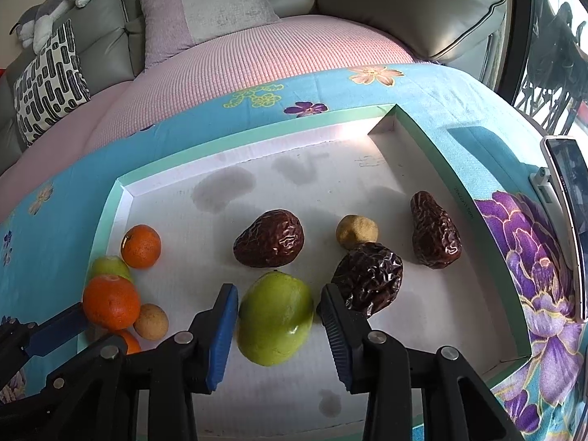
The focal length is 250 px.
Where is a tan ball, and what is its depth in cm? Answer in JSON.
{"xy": [357, 231], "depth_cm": 14.5}
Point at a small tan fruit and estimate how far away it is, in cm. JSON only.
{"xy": [150, 321], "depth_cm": 14.1}
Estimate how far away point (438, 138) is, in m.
0.201
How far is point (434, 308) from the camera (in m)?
0.129
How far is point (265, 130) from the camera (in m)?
0.213
